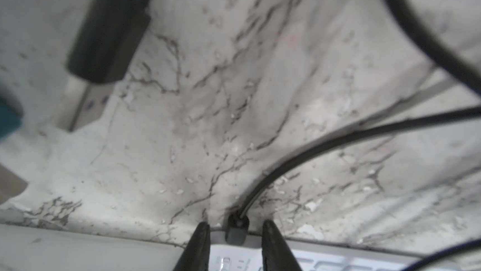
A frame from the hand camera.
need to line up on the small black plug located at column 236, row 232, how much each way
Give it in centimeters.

Right: 0.2 cm / up: 0.5 cm

